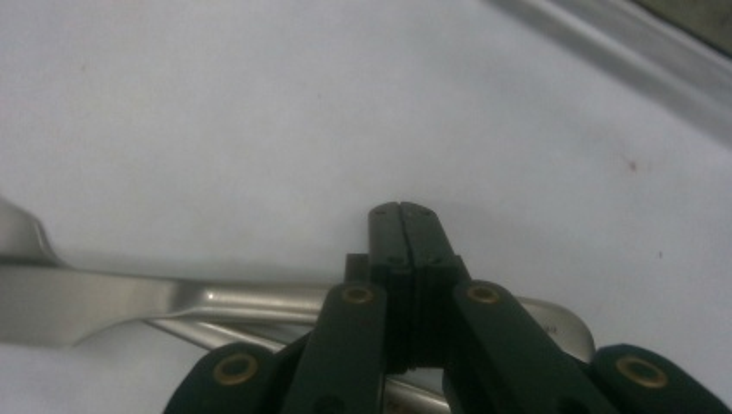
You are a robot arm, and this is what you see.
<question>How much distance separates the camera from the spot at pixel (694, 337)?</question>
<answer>Roughly 0.110m from the viewpoint.</answer>
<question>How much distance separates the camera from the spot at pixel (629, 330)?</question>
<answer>Roughly 0.110m from the viewpoint.</answer>
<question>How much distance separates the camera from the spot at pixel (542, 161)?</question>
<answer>Roughly 0.114m from the viewpoint.</answer>
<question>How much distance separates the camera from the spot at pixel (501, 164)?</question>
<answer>Roughly 0.114m from the viewpoint.</answer>
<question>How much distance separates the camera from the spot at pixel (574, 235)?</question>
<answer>Roughly 0.113m from the viewpoint.</answer>
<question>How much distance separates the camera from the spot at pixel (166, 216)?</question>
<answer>Roughly 0.115m from the viewpoint.</answer>
